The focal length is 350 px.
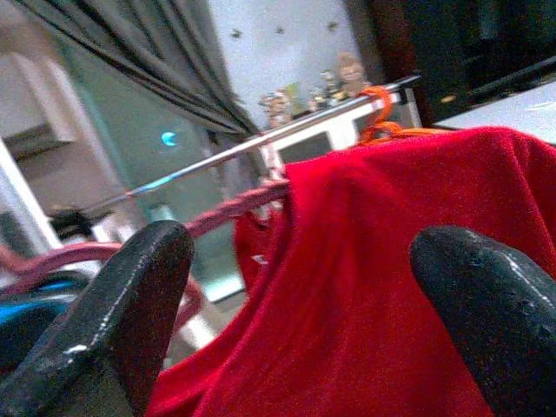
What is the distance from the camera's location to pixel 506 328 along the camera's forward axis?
67 millimetres

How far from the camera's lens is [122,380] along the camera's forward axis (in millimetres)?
63

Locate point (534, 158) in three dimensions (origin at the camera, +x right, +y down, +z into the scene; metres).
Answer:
(0.105, -0.018, 0.143)

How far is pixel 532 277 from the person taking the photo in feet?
0.221

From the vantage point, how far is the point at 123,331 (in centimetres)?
6.2

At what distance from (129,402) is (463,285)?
73mm

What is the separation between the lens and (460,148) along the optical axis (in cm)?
14.6

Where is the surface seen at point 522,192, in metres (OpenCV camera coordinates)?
(0.096, -0.004, 0.137)

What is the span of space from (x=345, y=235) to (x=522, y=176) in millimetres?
74

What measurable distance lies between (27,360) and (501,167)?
15.8 cm

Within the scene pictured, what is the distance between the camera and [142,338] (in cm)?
6.9

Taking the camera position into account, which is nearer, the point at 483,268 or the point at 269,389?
the point at 483,268

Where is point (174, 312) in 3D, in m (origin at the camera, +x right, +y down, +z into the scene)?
(-0.027, 0.029, 0.091)

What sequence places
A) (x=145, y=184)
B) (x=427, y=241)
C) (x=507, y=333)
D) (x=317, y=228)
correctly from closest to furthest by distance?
1. (x=507, y=333)
2. (x=427, y=241)
3. (x=317, y=228)
4. (x=145, y=184)

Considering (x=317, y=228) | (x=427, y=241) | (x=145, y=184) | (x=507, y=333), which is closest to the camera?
(x=507, y=333)

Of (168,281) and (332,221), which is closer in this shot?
(168,281)

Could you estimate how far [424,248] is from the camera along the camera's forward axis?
0.315 ft

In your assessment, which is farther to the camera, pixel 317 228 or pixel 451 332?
pixel 317 228

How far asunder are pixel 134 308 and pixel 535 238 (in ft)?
0.481

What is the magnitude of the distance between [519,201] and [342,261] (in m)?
0.076

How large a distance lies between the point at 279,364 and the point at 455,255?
4.77 inches

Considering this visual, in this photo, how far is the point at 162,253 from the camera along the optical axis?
0.268 ft

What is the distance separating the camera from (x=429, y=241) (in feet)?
0.305
